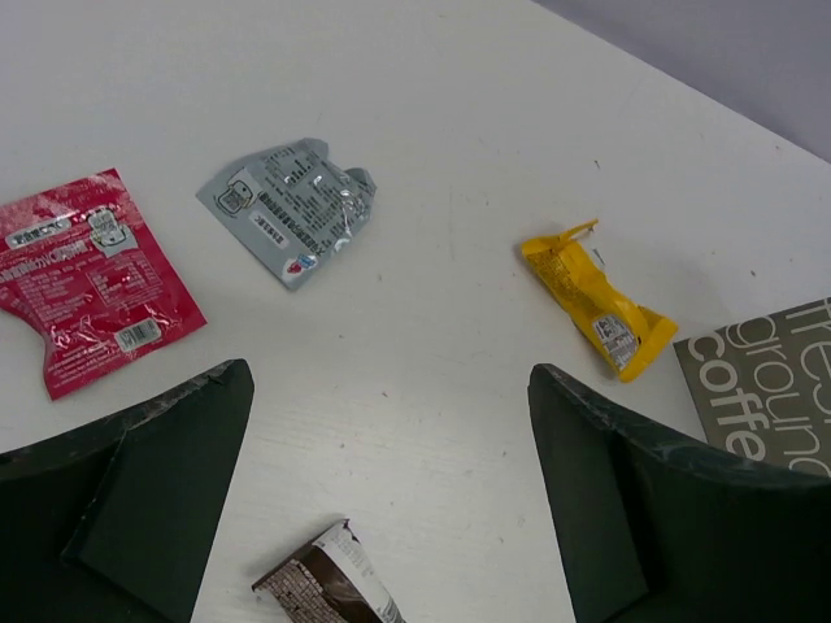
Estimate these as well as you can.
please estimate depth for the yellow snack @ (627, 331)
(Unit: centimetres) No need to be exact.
Around 38 centimeters.
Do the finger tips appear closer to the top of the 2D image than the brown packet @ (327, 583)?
Yes.
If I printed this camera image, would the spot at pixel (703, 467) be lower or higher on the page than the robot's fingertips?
In the camera image, the spot at pixel (703, 467) appears lower than the robot's fingertips.
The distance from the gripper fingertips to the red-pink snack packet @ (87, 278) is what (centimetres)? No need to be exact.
roughly 22 centimeters
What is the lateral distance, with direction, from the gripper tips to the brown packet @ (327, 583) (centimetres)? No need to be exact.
3 centimeters to the left, more or less.
